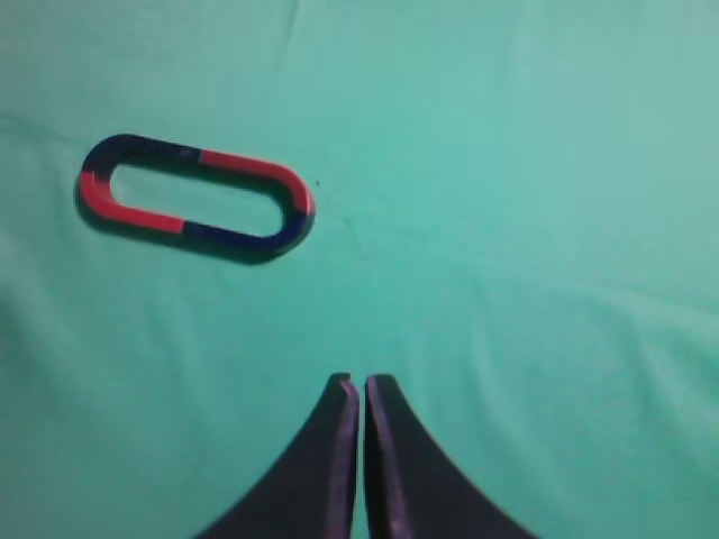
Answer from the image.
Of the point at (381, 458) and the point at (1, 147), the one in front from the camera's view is the point at (381, 458).
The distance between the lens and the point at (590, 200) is 40cm.
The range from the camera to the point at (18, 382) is 38cm.
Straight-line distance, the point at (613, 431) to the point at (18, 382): 40cm.
